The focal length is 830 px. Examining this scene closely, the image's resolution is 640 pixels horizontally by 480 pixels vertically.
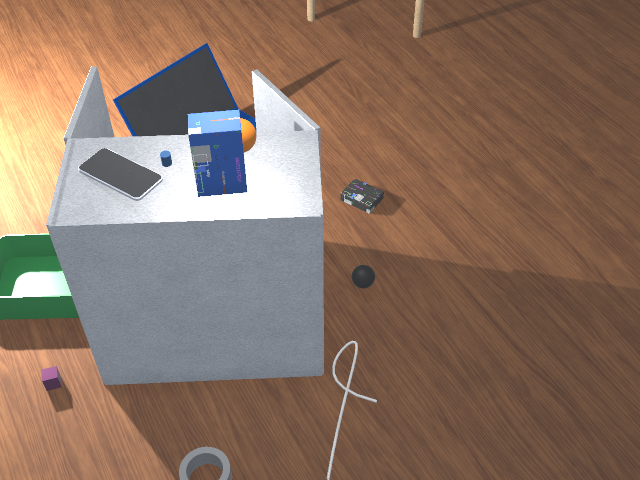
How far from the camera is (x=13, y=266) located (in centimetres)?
214.3

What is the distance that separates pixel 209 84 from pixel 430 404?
1200 millimetres

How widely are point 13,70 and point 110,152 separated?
130.3 centimetres

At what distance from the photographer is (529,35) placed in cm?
285.0

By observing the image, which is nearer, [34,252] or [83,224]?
[83,224]

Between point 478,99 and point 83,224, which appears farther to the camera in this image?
point 478,99

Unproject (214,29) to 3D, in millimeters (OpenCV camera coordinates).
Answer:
(-368, -735, 2887)

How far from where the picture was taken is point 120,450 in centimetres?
178.6

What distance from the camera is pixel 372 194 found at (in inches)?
89.77

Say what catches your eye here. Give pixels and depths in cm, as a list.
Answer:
- ball [363, 276]: 204.7 cm
- phone [120, 174]: 159.5 cm

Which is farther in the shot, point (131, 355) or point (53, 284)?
point (53, 284)

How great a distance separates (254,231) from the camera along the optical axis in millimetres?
1548

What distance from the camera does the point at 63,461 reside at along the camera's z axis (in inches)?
69.66

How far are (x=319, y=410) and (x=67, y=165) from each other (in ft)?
2.48

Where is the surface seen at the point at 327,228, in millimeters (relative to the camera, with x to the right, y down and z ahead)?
(20, -31, 2232)

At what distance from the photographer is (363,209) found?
227.2 centimetres

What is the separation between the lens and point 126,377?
74.05 inches

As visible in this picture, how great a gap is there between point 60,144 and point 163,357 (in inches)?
37.31
